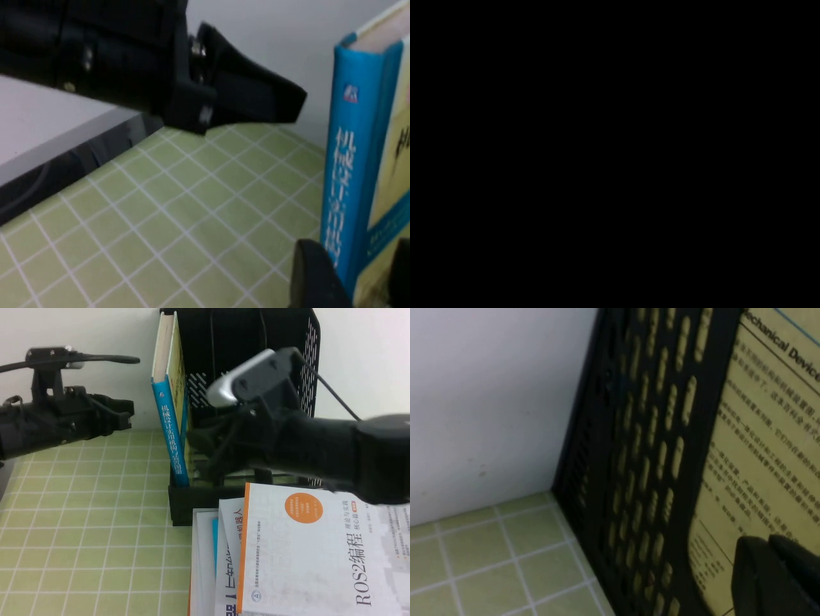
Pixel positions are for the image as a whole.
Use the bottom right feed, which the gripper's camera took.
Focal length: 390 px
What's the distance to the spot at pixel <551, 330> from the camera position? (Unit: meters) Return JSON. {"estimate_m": 0.284}
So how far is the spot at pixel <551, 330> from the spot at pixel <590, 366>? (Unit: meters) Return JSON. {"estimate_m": 0.037}
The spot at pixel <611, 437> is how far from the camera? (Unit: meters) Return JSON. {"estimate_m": 0.289}
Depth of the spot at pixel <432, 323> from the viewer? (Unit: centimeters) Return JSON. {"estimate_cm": 23.7}
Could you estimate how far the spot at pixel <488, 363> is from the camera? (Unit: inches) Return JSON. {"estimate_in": 10.9}
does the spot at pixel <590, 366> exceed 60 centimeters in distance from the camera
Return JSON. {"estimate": false}
